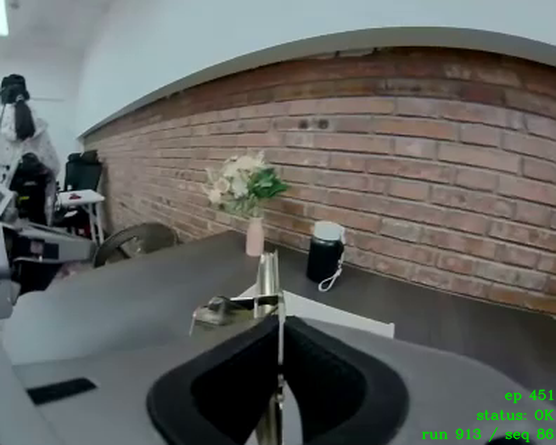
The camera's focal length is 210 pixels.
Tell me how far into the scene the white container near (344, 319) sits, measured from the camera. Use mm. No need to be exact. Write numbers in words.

Three hundred four millimetres.

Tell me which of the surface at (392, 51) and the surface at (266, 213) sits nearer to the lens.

The surface at (392, 51).

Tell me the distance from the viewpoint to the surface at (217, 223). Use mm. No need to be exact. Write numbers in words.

Nine hundred ninety-nine millimetres.

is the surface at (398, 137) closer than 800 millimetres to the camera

Yes.

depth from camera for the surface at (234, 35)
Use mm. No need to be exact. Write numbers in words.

Five hundred eighty-nine millimetres.

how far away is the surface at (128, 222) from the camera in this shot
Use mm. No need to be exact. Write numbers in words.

One thousand seven hundred sixty-four millimetres.

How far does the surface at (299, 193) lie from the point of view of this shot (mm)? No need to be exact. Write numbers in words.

Seven hundred twenty-six millimetres.

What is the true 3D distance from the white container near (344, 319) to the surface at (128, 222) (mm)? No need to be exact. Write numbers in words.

Two thousand one hundred seven millimetres.

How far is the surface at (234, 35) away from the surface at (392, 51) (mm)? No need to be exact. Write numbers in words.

Five hundred thirty-two millimetres.

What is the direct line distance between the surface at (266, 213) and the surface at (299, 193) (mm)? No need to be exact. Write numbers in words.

One hundred seventy millimetres.

